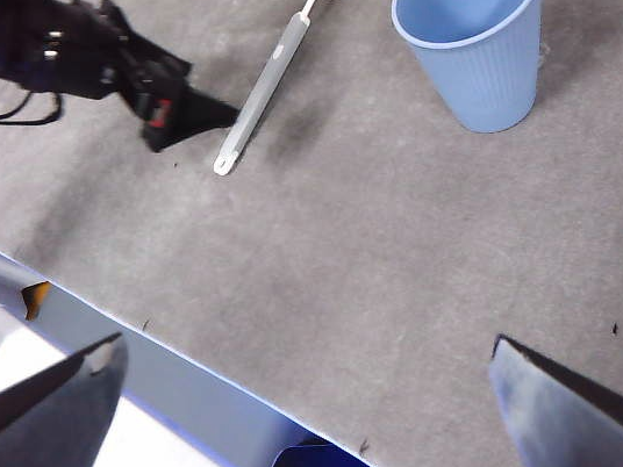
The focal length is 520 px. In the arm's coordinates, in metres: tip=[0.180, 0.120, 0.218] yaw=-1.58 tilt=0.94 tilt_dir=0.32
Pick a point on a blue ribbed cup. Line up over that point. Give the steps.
Blue ribbed cup: at (470, 21)
Going straight down, the gripper lands at: (458, 451)
Error right in the image ≈ 0.053 m
Error up in the image ≈ 0.244 m
Image right, in the arm's axes = (cos(yaw), sin(yaw)) = (cos(-1.58), sin(-1.58)) = (-0.009, -1.000)
Image up, in the arm's axes = (-sin(yaw), cos(yaw)) = (1.000, -0.009)
Move = error right × image right + error up × image up = 0.053 × (-0.009, -1.000) + 0.244 × (1.000, -0.009) = (0.244, -0.055) m
Target = tip + move = (0.180, 0.120) + (0.244, -0.055) = (0.424, 0.065) m
Distance to move = √(0.244² + (-0.055)²) = 0.250 m
Lined up before the move (within 0.02 m)? 0.250 ≥ 0.02, so no
